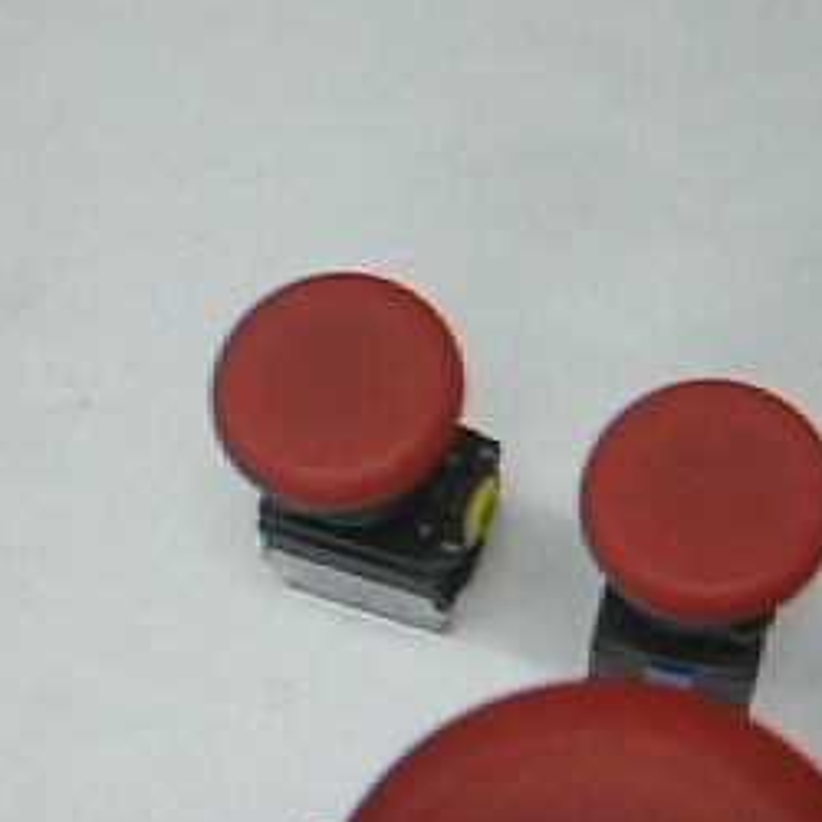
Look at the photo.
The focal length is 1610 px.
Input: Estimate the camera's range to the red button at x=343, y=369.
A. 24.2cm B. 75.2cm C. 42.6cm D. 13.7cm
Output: A
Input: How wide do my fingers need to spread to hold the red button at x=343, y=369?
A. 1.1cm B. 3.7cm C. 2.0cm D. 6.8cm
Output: B
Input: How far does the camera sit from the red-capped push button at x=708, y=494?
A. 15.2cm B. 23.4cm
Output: B
